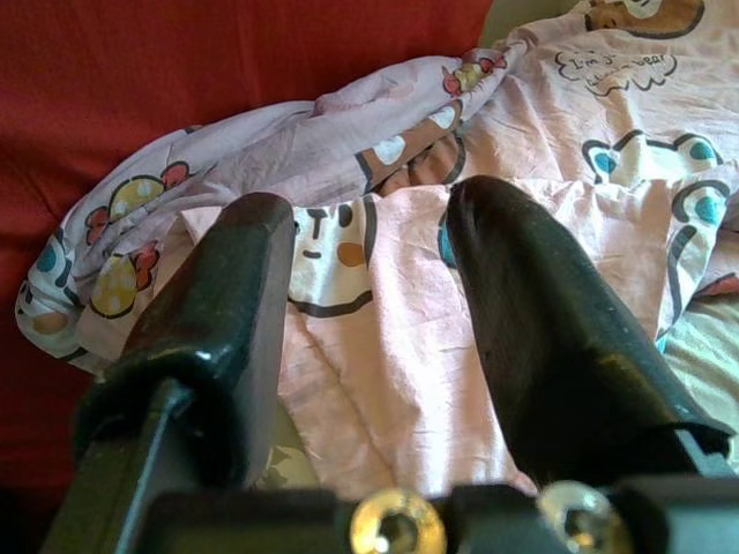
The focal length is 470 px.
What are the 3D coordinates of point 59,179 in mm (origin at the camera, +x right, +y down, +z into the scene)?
(-301, -93, 457)

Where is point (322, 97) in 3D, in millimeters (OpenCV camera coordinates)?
(-48, -203, 533)

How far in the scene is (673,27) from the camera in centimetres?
70.8

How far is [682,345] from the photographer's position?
0.411m

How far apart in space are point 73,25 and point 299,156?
0.212m

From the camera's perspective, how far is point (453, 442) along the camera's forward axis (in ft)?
1.127

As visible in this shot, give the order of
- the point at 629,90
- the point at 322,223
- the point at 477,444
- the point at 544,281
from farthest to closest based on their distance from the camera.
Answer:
the point at 629,90 → the point at 322,223 → the point at 477,444 → the point at 544,281

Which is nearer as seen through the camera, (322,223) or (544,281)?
(544,281)

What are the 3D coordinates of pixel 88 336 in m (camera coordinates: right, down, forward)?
(-0.275, 0.063, 0.461)

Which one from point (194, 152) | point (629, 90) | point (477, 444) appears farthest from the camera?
point (629, 90)

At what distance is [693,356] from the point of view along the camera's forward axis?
0.404 m

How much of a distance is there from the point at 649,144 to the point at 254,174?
46.4 cm

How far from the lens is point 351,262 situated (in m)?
0.416

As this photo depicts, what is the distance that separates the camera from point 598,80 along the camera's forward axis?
63.1 cm

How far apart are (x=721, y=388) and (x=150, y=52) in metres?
0.577

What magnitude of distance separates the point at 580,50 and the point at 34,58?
26.89 inches

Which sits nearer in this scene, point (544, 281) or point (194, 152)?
point (544, 281)

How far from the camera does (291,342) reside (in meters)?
0.390

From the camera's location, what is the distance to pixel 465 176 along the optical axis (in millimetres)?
519

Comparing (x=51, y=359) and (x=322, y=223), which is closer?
(x=322, y=223)

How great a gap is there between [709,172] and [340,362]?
0.380 m

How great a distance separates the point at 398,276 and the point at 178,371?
33.7cm

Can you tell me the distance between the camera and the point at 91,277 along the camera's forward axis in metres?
0.489
